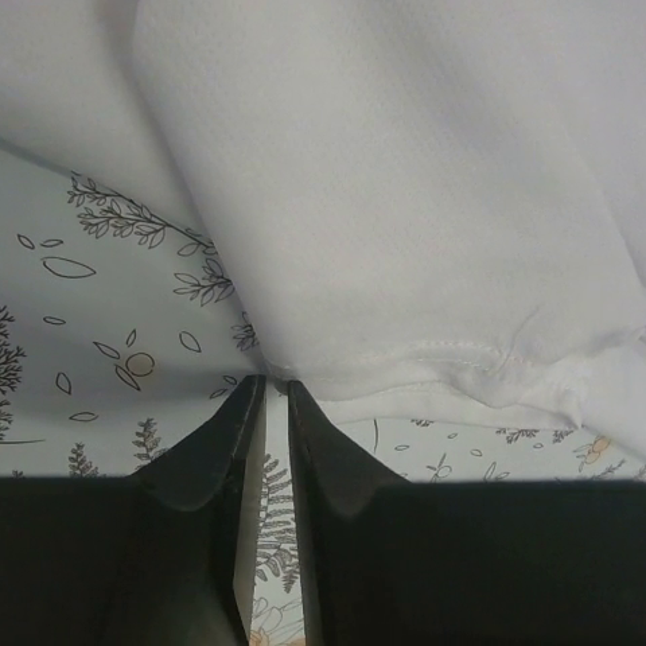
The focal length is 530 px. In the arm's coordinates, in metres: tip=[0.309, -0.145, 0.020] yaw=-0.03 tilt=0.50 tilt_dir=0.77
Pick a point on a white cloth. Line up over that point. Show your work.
White cloth: at (454, 198)
Spot straight below the gripper: (267, 382)
Gap right in the picture ≈ 0.047 m
Gap up in the picture ≈ 0.051 m
Picture right, in the arm's axes = (cos(yaw), sin(yaw)) = (cos(-0.03), sin(-0.03)) = (1.000, -0.030)
Picture up, in the arm's axes = (-sin(yaw), cos(yaw)) = (0.030, 1.000)
Move = gap right × picture right + gap up × picture up = 0.047 × (1.000, -0.030) + 0.051 × (0.030, 1.000) = (0.049, 0.050) m
Goal = tip + move = (0.309, -0.145) + (0.049, 0.050) = (0.358, -0.095) m
Length of the move = √(0.049² + 0.050²) = 0.070 m
Lined up before moving (within 0.02 m)? 0.070 ≥ 0.02, so no
